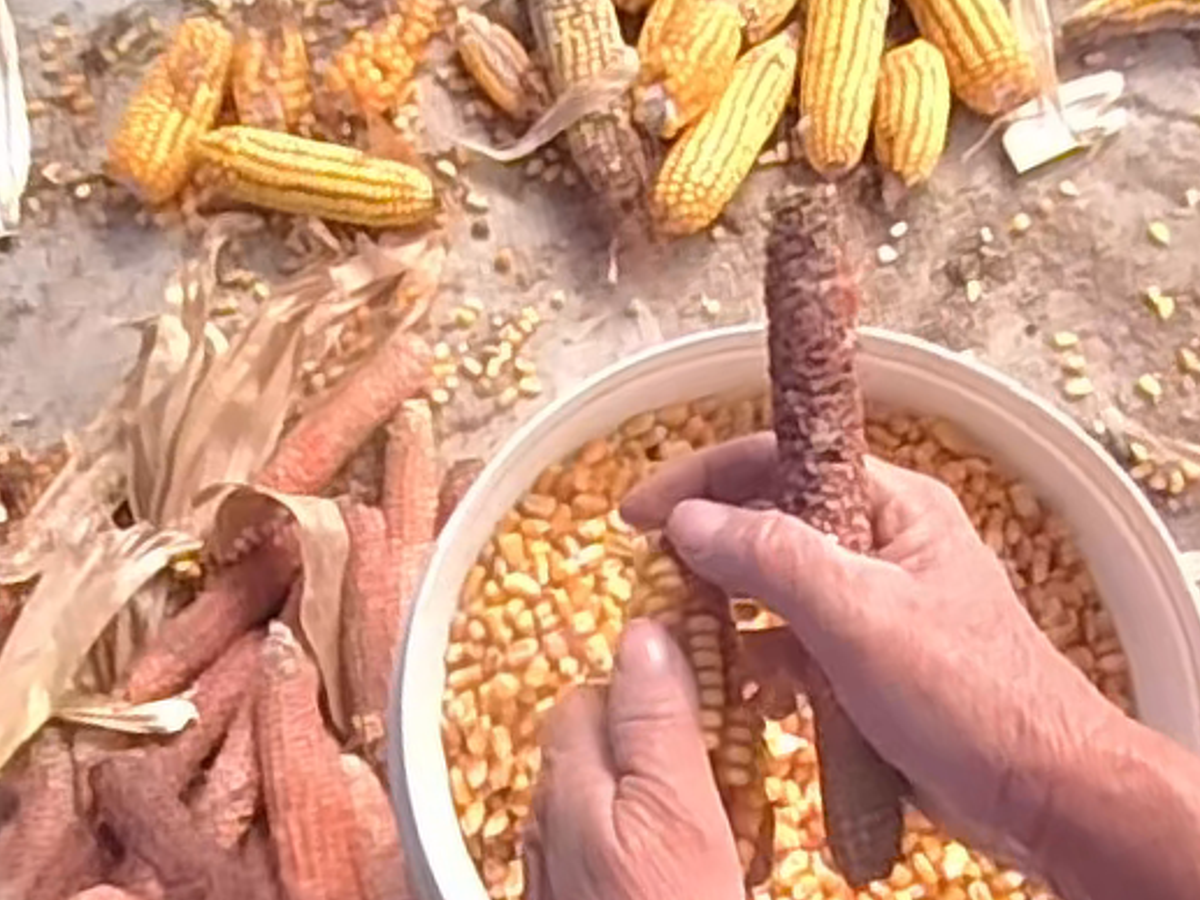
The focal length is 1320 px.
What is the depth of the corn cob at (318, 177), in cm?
73.4
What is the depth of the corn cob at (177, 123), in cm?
75.3
